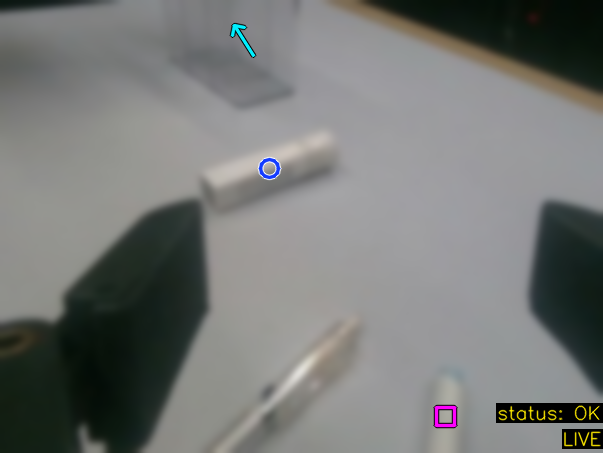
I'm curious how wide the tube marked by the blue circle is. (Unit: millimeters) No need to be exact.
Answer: 25 mm.
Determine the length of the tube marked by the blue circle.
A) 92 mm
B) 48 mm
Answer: A)
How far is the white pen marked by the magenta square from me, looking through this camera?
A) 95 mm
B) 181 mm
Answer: B)
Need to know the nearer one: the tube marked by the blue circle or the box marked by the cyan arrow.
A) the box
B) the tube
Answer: B)
